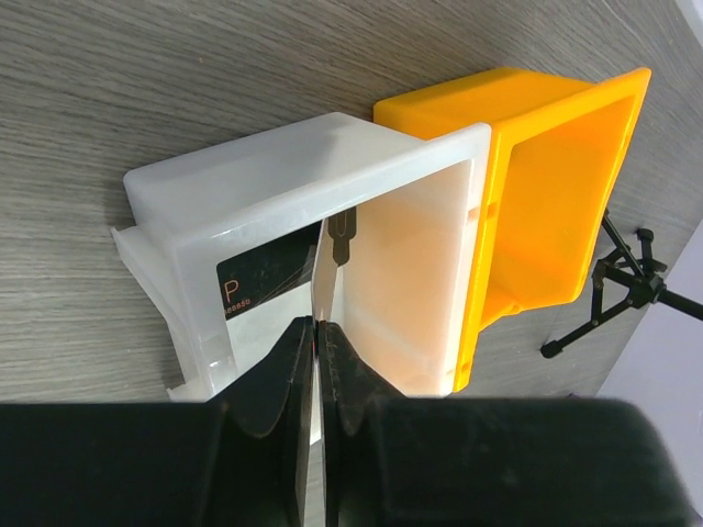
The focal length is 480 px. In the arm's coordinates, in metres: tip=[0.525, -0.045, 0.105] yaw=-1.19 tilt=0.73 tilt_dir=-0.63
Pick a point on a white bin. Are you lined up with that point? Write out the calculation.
White bin: at (233, 194)
Going straight down, the gripper lands at: (226, 255)
Gap right in the picture ≈ -0.012 m
Gap up in the picture ≈ 0.038 m
Picture right, in the arm's axes = (cos(yaw), sin(yaw)) = (cos(-1.19), sin(-1.19)) = (0.372, -0.928)
Picture up, in the arm's axes = (-sin(yaw), cos(yaw)) = (0.928, 0.372)
Move = gap right × picture right + gap up × picture up = -0.012 × (0.372, -0.928) + 0.038 × (0.928, 0.372) = (0.031, 0.025) m
New position = tip + move = (0.525, -0.045) + (0.031, 0.025) = (0.556, -0.020) m
Distance to move = √(0.031² + 0.025²) = 0.040 m
Lined up (within 0.02 m)? 0.040 ≥ 0.02, so no
